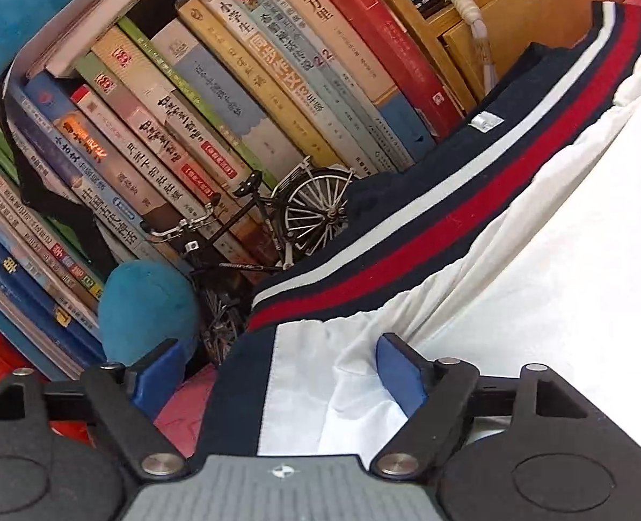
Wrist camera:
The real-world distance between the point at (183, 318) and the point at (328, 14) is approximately 22.0cm.
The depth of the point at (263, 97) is 26.0cm.
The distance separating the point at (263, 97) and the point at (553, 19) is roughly 23.4cm.
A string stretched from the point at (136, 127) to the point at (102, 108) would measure 2.7cm.
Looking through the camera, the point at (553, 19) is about 22.8cm away.
